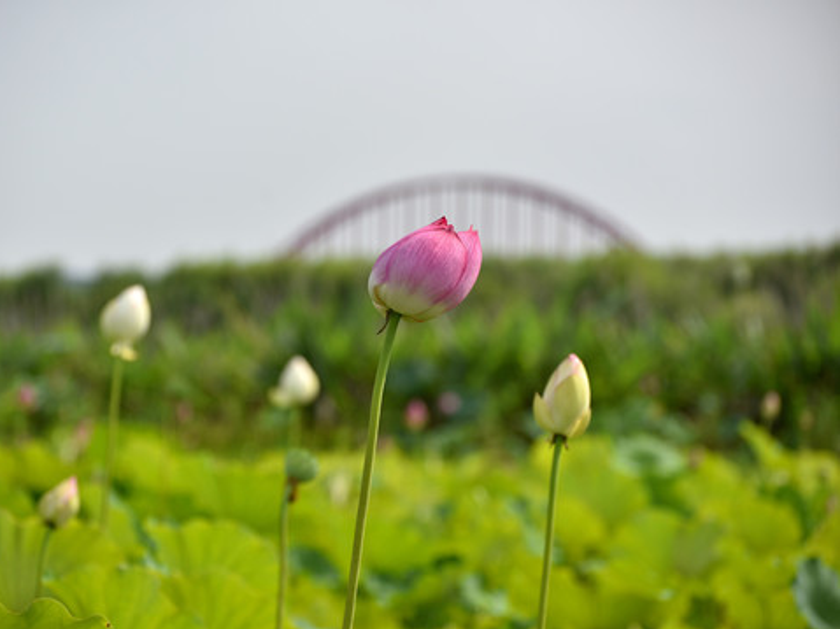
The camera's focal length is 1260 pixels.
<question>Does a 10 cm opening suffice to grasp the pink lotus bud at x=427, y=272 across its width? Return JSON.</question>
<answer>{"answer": true}</answer>
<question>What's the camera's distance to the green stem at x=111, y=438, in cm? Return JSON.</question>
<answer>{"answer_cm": 186.5}</answer>
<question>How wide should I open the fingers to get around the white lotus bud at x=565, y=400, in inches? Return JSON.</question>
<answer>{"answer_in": 2.3}</answer>
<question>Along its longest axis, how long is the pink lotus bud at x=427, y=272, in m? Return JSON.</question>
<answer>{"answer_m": 0.119}</answer>
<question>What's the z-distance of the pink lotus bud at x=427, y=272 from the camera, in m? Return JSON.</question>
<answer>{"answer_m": 1.241}</answer>
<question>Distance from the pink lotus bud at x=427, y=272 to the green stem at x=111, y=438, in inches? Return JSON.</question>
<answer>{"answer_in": 31.3}</answer>
